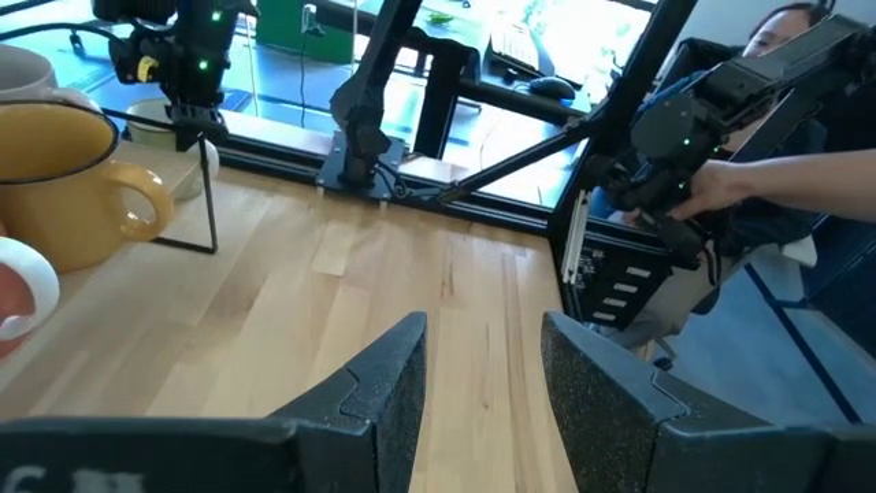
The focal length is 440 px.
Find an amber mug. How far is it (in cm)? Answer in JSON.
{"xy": [69, 217], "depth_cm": 32.6}
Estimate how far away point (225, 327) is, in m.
0.52
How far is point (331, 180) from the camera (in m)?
0.75
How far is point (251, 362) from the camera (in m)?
0.50
